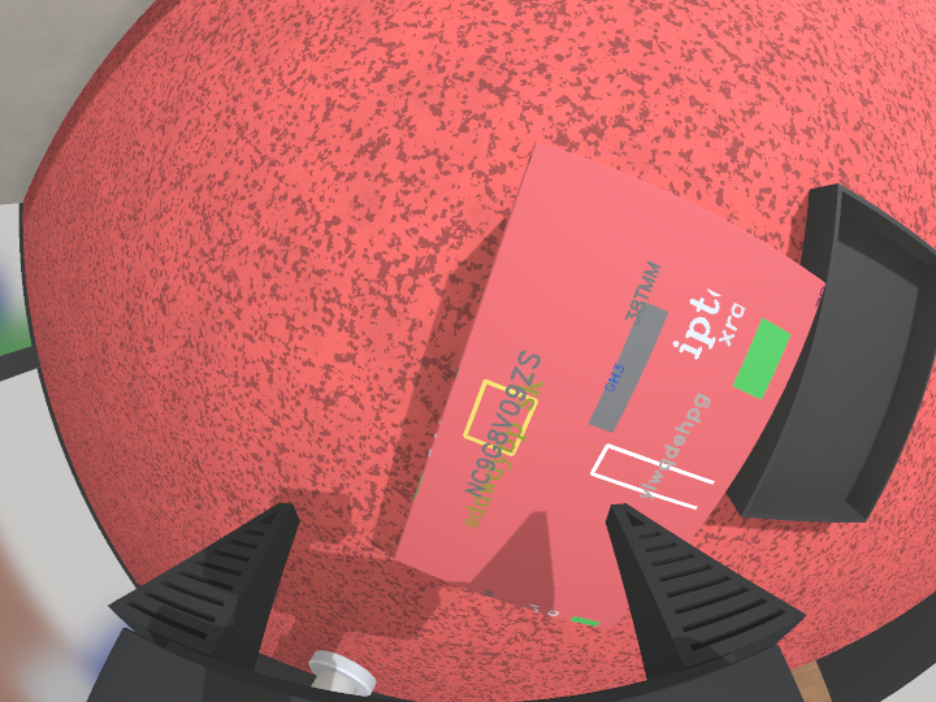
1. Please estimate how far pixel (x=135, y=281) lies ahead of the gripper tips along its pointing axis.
roughly 19.7 centimeters
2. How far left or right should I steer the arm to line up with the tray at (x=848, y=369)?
right 24.7 centimeters
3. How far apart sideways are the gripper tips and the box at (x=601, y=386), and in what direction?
right 5.2 centimeters
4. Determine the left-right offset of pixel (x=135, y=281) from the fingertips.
left 32.1 centimeters
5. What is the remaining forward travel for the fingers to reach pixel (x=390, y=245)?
roughly 13.5 centimeters
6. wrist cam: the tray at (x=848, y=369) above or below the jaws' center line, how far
up 1.6 centimeters
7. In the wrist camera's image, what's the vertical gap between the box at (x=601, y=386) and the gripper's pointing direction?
up 2.5 centimeters
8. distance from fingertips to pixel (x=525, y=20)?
roughly 24.5 centimeters
